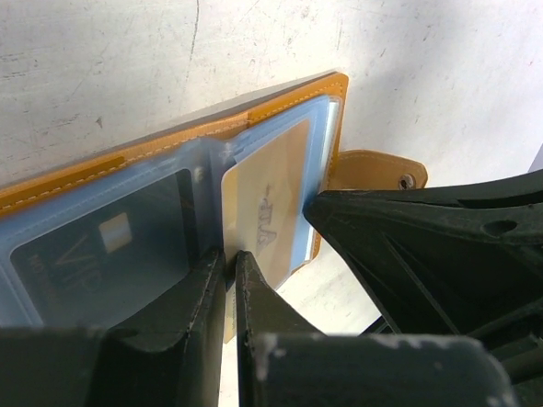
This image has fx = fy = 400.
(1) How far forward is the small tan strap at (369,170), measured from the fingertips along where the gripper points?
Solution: Approximately 4.9 centimeters
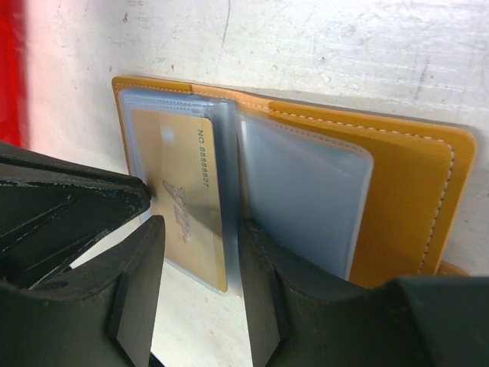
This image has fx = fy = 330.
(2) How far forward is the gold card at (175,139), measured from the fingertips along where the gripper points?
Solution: Approximately 2.7 centimeters
